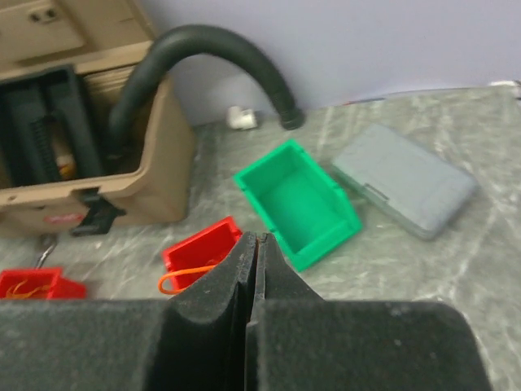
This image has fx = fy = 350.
Q: Considering the location of the grey case at 410,182, what displacement along the camera's left/right, up/down and forward/back would the small white fitting at 242,121 need to reach it? Use mm. Use signs: + is right and up and forward. Answer in JSON.
A: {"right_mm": 268, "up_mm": -127, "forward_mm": -171}
Q: Is the grey case at 410,182 narrow enough for a parallel gripper with a 50 mm stroke? Answer in JSON.
A: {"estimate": false}
